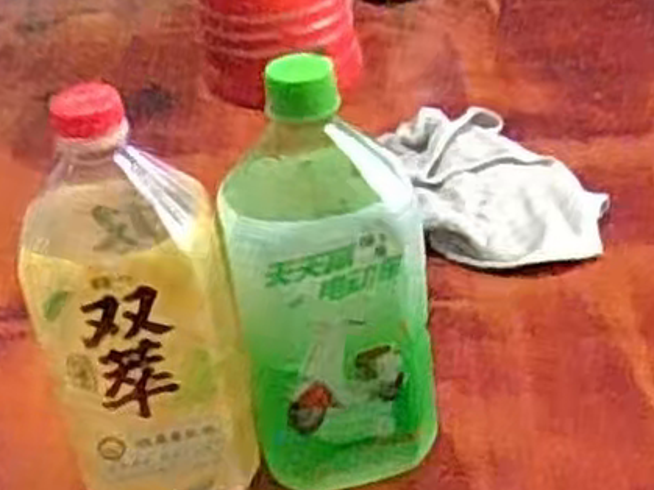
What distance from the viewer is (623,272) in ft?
2.286

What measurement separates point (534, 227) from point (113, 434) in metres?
0.315

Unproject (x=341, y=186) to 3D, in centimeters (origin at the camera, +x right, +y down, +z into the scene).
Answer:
(0.7, -2.9, 56.4)

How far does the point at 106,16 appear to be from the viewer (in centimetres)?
114.4

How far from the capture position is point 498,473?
568 millimetres

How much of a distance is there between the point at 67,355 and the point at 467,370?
0.769ft

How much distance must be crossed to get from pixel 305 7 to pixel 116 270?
1.548 feet

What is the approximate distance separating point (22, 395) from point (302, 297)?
238mm

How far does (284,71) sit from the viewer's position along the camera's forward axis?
0.486m

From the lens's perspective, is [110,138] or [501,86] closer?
[110,138]

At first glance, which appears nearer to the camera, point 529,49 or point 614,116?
point 614,116

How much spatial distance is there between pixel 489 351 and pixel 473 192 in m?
0.136

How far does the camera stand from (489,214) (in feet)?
2.381

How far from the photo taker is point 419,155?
76.9 cm

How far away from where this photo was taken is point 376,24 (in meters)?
1.057

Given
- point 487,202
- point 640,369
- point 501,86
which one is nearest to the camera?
point 640,369

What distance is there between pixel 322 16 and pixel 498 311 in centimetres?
34.6

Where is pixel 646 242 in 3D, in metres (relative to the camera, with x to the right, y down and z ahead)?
(0.204, -0.002, 0.719)

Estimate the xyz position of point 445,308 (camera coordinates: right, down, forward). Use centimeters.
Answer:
(7.1, 3.8, 68.0)

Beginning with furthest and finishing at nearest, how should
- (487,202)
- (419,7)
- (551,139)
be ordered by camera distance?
(419,7)
(551,139)
(487,202)

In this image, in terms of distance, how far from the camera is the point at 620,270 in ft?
2.293

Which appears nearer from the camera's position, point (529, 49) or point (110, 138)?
point (110, 138)

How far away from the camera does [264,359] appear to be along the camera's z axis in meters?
0.519
